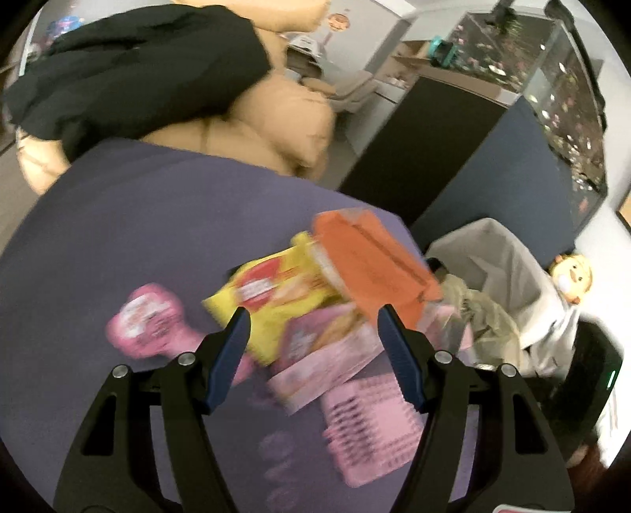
1. So which is further, the pink lollipop-shaped wrapper at (146, 323) or the spot at pixel (214, 272)?
The spot at pixel (214, 272)
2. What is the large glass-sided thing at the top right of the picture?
It looks like an aquarium.
3. Say the depth of the orange bag at (371, 265). Answer in m.
~0.224 m
4. Along the viewing direction, how far away is the pink packet at (327, 351) in m?
~0.162 m
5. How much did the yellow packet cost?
I can't tell from the photo.
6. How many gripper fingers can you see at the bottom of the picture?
Two.
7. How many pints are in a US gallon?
Eight pints.
8. From the camera's point of view, is the white-lined bin at (493, 252) more than 0.3 m away? Reply YES or NO.
YES
